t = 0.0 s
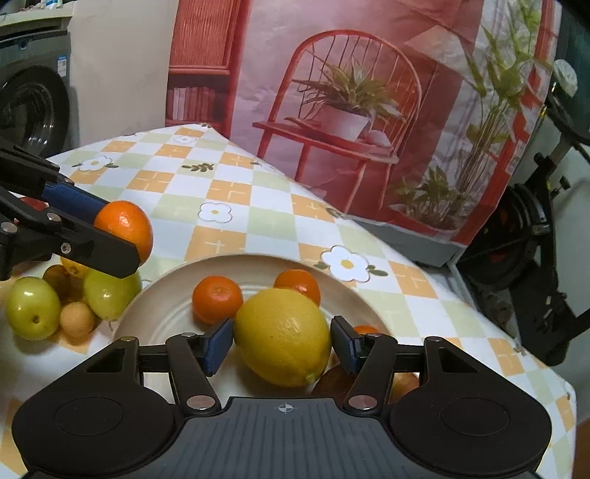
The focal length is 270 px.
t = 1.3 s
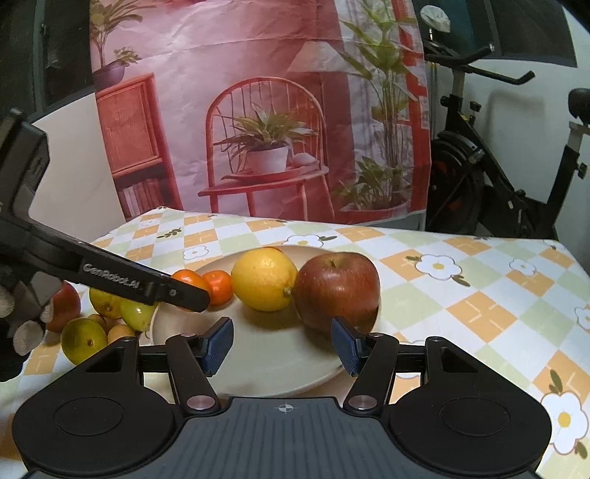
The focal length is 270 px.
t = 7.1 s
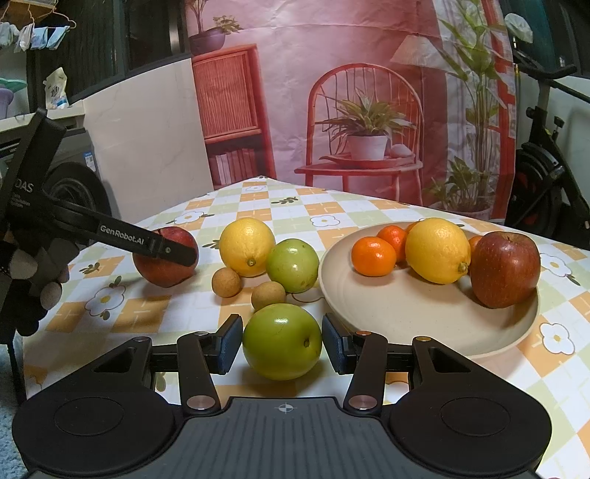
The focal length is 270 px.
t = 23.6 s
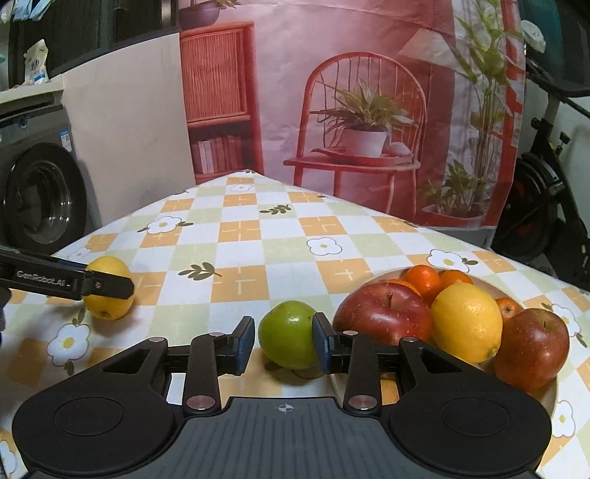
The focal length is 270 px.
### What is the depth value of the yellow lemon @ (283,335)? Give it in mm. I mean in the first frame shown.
138

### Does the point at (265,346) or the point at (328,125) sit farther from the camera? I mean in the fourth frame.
point at (328,125)

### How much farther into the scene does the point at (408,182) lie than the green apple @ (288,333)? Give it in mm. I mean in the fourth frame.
688

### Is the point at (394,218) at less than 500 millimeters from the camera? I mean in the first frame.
no

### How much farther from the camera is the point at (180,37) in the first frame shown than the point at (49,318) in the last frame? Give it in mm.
310

